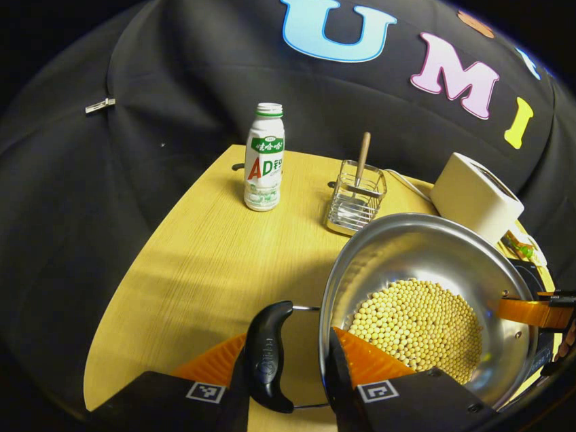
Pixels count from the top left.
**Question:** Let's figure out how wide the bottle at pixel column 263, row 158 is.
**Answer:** ~5.5 cm

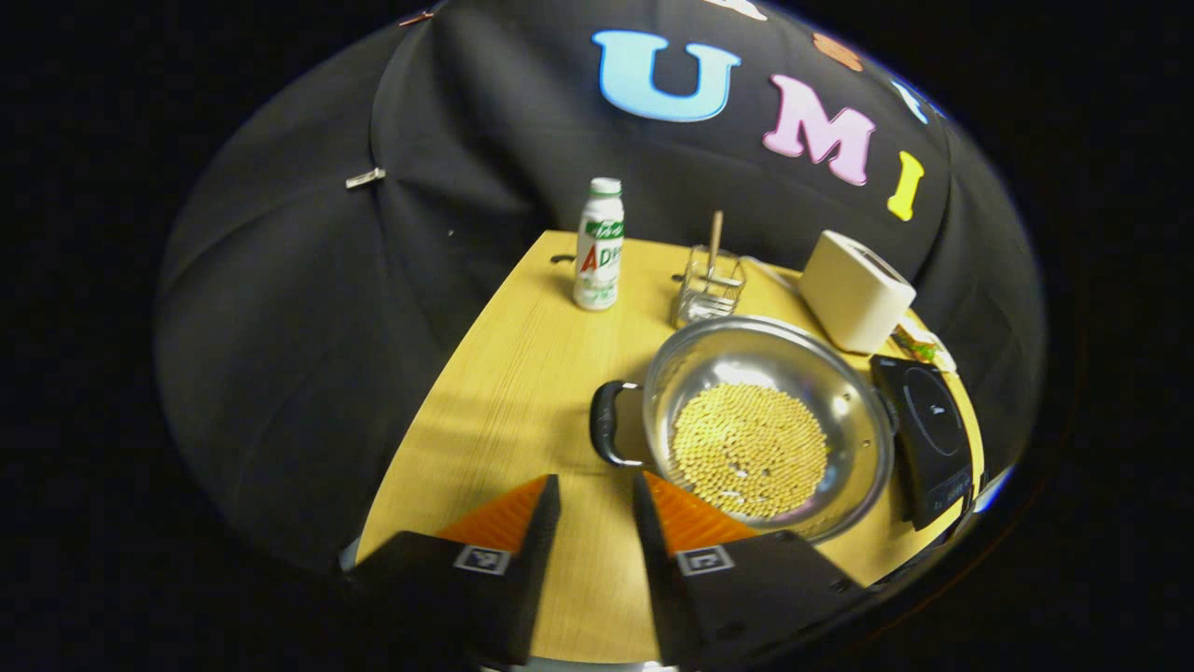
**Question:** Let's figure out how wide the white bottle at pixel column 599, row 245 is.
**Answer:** ~5.5 cm

